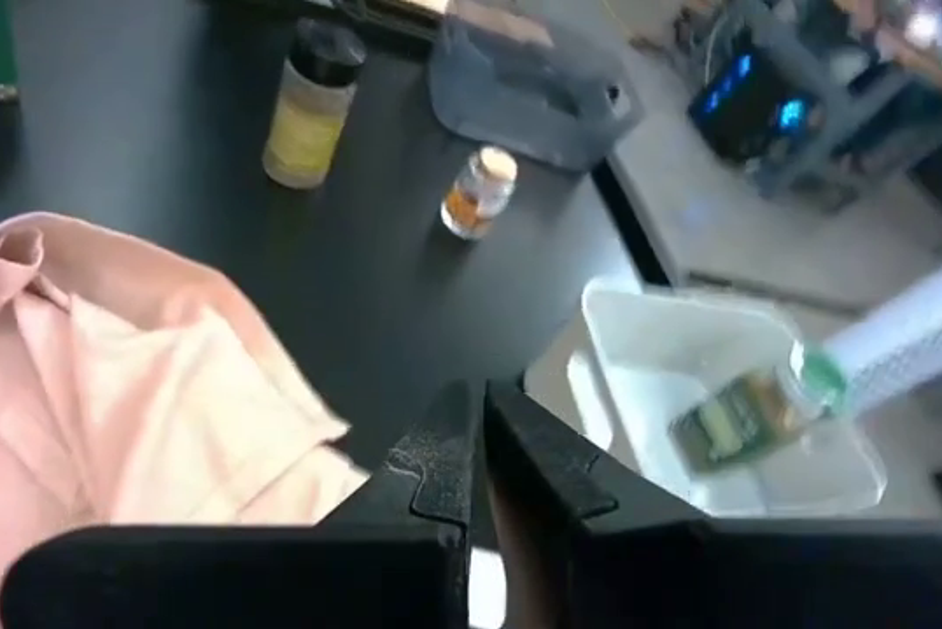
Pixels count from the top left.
If the green-lidded jar seen at [778, 400] and the spice jar seen at [326, 55] exchange spots in this image, where does the spice jar seen at [326, 55] sit relative to the green-lidded jar seen at [778, 400], left or right?
Options: left | right
right
If the photo is rotated 180 degrees, on which side of the spice jar seen at [326, 55] does the green-lidded jar seen at [778, 400] appear, left or right?
Options: left | right
left
